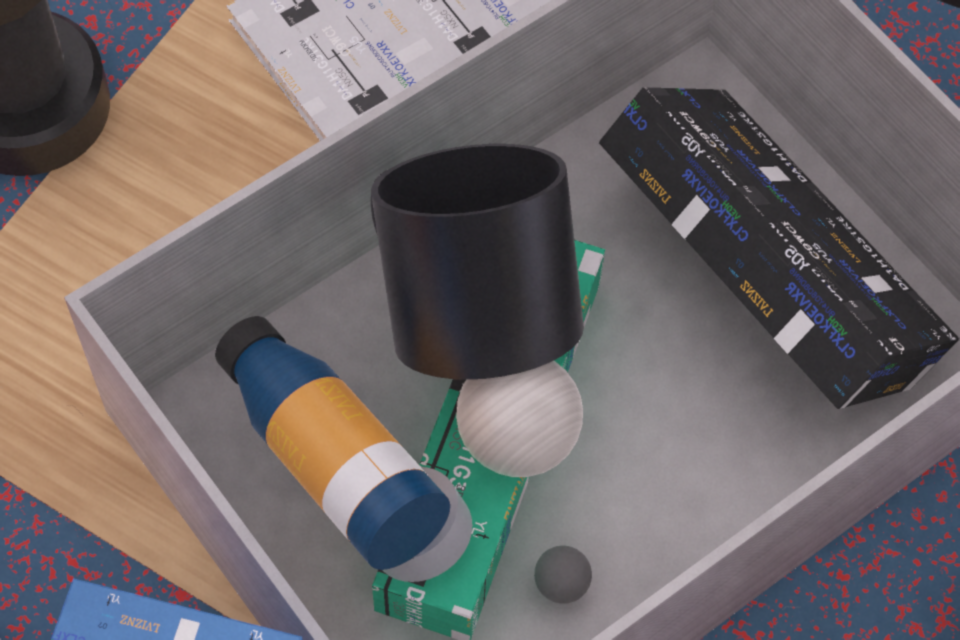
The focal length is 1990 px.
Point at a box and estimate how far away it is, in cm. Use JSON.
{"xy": [778, 243], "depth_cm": 91.7}
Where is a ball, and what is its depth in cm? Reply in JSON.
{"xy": [521, 420], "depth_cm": 86.4}
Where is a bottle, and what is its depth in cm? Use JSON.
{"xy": [333, 445], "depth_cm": 84.6}
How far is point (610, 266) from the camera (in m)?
1.002
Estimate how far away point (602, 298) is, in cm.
99.4
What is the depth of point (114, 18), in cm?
107.0
